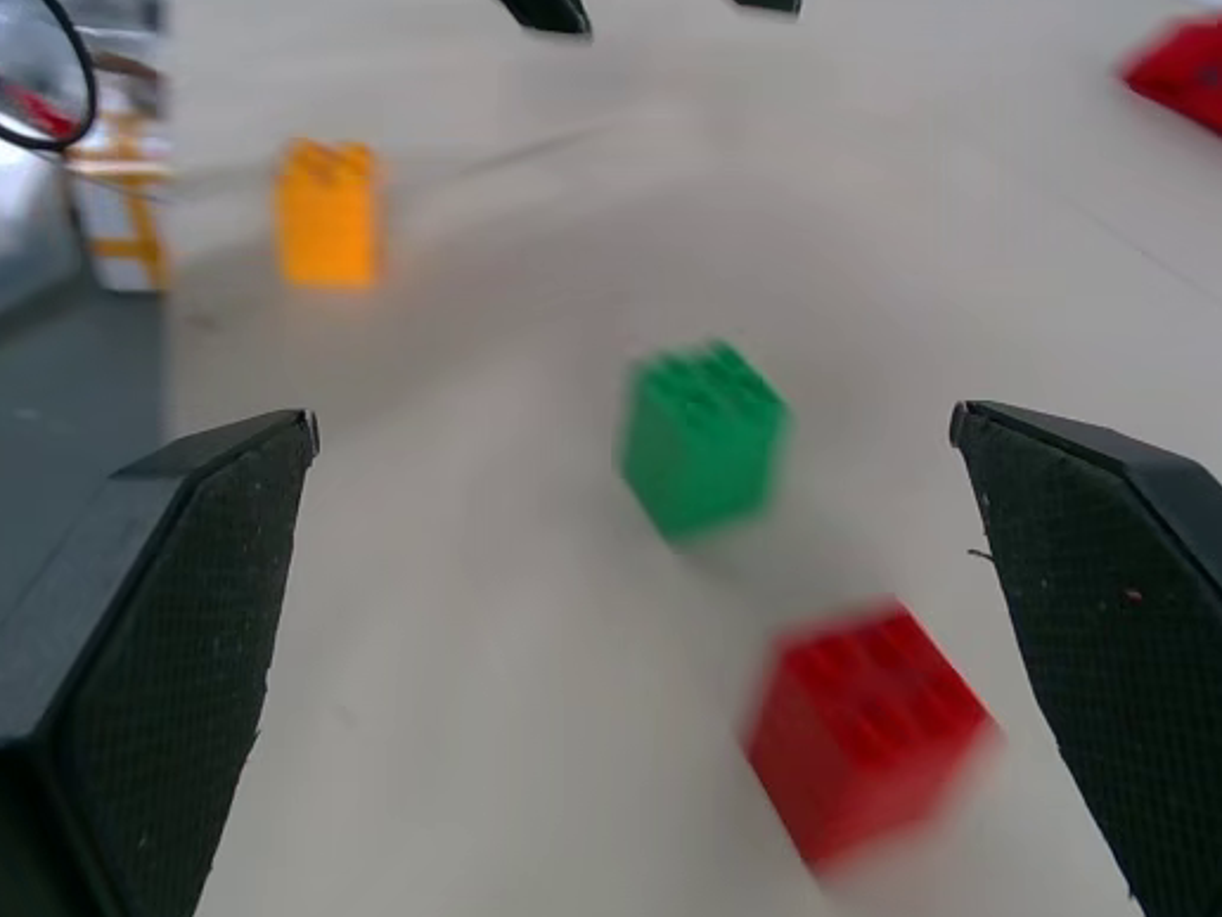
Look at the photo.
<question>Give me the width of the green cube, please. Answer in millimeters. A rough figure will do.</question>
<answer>roughly 47 mm</answer>
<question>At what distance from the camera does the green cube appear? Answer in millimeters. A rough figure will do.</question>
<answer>It's about 230 mm away.</answer>
